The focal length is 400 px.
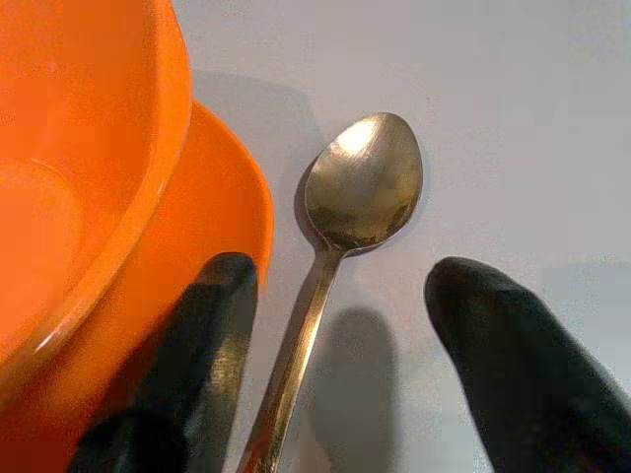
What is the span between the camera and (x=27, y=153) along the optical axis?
147mm

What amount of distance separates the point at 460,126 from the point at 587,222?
0.060 metres

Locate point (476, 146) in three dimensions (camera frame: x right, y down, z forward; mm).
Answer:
(63, -36, 160)

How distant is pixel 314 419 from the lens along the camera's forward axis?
0.109 metres

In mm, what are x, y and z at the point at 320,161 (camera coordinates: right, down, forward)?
(1, -28, 150)

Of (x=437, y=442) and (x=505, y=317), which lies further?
(x=437, y=442)

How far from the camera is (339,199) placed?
143 mm

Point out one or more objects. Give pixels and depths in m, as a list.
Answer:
- metal spoon [363, 184]: 0.146 m

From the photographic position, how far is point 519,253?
0.135m

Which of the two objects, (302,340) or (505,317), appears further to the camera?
(302,340)

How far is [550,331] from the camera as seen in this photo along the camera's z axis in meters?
0.065

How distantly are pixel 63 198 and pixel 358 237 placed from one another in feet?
0.347

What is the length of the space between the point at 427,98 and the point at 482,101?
2.5 centimetres

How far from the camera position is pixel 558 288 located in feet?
0.422

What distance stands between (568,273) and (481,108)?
81mm

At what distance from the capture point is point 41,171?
0.146m

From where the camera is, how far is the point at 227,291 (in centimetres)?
7.5

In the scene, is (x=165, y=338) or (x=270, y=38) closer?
(x=165, y=338)
